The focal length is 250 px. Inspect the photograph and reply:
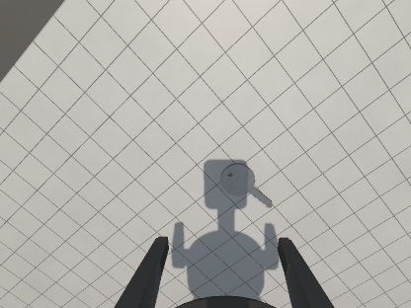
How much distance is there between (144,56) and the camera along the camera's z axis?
17.7 cm

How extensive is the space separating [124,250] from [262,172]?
0.15m

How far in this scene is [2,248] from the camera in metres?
0.24

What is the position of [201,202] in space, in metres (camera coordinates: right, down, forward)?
(-0.003, 0.042, 0.211)

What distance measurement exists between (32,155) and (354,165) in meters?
0.26

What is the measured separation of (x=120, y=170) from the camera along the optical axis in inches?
8.17

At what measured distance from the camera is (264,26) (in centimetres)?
16.4

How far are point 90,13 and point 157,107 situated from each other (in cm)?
7.5

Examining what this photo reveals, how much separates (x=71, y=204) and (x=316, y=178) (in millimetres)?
211

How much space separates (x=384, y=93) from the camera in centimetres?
17.0

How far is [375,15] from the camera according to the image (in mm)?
156

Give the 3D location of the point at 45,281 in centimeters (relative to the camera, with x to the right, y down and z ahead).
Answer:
(-15.9, 12.8, 25.4)

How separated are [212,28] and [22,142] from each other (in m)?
0.17

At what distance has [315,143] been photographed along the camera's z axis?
0.19 meters

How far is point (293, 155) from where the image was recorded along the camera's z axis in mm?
190

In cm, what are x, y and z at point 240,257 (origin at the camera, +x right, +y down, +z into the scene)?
(3.3, 9.7, 22.5)

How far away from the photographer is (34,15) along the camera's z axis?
0.85 m
